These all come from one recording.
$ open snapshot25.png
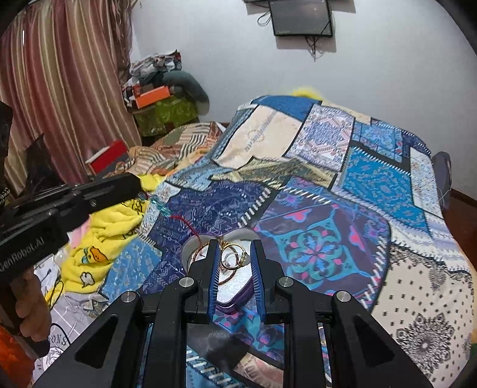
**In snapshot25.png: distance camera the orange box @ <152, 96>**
1.222 m

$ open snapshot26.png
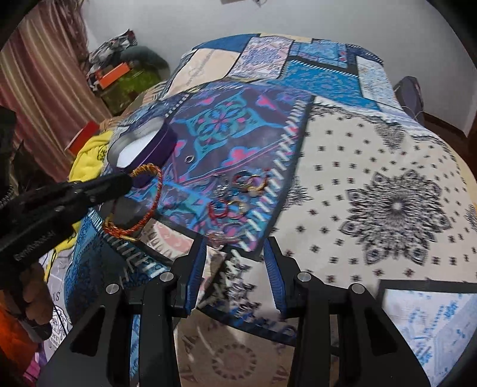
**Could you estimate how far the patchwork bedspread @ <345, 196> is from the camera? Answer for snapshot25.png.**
0.302 m

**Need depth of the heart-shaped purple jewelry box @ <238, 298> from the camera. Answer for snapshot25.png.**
0.171 m

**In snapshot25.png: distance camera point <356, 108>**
1.030 m

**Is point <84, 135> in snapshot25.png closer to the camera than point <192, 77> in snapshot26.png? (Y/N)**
N

